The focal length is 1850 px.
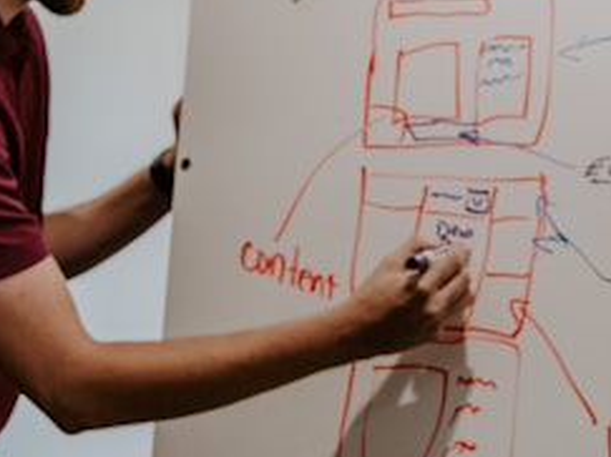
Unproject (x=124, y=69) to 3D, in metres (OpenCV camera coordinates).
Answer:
(-0.32, -0.28, 3.30)

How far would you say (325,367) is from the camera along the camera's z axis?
1.77 m

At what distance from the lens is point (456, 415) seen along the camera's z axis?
1.86m

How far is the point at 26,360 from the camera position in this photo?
1772mm

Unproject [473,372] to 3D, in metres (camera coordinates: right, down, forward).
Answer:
(0.17, 0.15, 1.85)

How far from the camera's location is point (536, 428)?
1.82 meters

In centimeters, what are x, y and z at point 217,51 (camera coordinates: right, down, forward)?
(-10, -20, 208)

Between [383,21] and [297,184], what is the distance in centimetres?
20

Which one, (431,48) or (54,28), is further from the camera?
(54,28)

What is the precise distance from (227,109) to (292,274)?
212 millimetres

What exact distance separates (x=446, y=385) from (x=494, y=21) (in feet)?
1.25

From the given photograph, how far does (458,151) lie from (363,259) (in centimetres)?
15

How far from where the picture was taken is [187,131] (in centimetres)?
208

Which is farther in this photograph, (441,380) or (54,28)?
(54,28)

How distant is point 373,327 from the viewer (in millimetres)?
1747

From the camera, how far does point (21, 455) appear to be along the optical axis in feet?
11.5

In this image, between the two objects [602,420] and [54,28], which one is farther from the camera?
[54,28]

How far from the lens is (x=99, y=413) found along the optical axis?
178 centimetres

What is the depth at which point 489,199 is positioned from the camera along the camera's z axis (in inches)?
73.7

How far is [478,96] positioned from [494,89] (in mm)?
19

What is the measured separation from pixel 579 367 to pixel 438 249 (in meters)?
0.19
